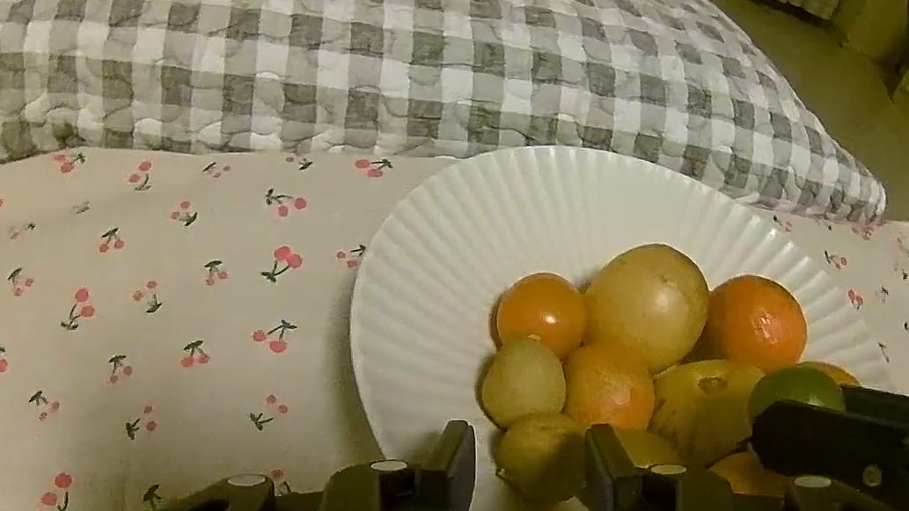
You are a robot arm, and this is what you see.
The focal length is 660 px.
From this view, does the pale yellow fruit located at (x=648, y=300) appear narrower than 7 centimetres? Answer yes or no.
Yes.
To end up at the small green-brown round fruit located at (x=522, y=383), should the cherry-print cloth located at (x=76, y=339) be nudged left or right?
right
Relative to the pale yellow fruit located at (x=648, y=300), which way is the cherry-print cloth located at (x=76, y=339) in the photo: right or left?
left
